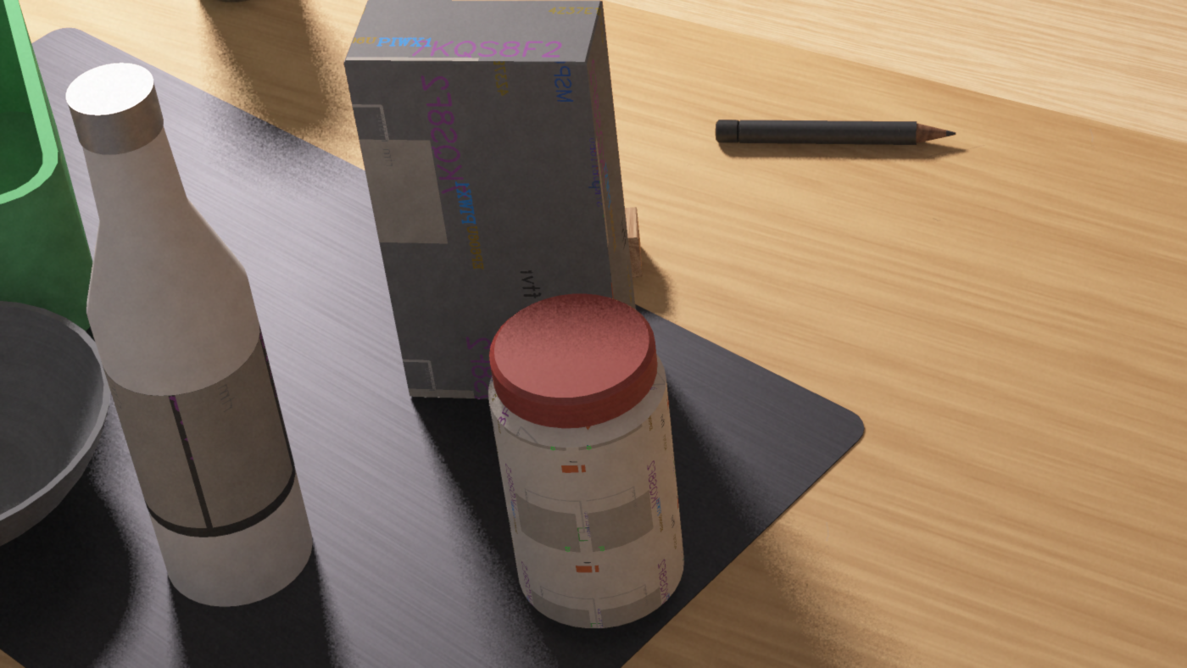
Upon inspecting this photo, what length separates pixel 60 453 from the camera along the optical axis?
0.996 metres

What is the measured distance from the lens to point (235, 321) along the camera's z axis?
2.800 ft

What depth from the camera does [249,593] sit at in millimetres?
929

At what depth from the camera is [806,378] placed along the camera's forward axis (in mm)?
1001

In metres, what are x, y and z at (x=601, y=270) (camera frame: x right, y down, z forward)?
(0.003, -0.026, 0.950)

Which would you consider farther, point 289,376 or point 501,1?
point 289,376

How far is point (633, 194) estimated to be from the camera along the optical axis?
1.108m

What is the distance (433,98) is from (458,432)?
0.161m

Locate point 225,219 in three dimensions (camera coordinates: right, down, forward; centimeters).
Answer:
(-17.6, -5.5, 112.2)

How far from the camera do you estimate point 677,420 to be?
989mm

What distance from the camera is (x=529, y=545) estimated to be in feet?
2.893

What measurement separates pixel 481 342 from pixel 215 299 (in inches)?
6.62

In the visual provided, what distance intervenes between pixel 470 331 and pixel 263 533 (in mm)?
130

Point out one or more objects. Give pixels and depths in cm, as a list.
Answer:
- box (486, 170): 92.4 cm
- bottle (185, 359): 84.6 cm

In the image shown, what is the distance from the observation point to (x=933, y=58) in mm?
2195

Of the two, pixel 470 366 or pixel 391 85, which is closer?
pixel 391 85

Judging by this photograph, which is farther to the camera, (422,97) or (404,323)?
(404,323)

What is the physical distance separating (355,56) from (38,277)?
22.1cm
